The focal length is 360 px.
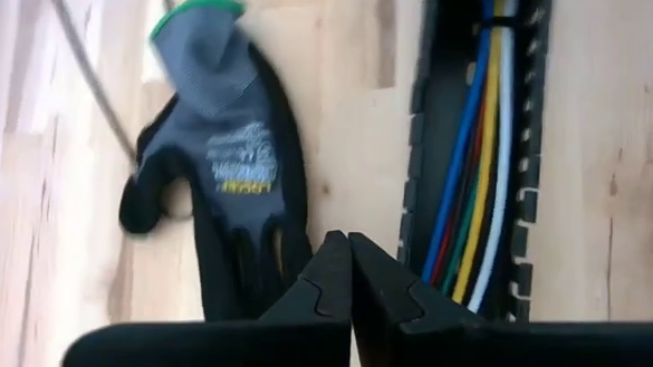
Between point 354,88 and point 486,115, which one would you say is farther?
point 354,88

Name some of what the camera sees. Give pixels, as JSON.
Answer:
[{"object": "cables", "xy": [486, 153]}]

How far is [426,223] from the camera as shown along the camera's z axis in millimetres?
194

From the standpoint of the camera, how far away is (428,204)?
195 mm

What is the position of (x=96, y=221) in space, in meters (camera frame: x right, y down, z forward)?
(-0.163, 0.027, 0.250)

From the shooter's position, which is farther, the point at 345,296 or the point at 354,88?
the point at 354,88

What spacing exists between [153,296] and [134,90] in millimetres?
145

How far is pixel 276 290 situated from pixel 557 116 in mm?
173

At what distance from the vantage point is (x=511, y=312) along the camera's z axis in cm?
17.8

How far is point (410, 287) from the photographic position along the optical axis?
7.1cm

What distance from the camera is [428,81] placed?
0.671 ft

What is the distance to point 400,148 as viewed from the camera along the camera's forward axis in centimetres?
20.3

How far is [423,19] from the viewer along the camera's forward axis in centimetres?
21.0

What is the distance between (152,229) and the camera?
230 millimetres

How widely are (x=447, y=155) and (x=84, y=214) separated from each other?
0.817 ft

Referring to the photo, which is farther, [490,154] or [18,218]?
[18,218]

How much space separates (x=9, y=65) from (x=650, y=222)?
1.475 ft

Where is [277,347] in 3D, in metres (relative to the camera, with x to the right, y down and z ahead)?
(-0.005, 0.016, 0.035)
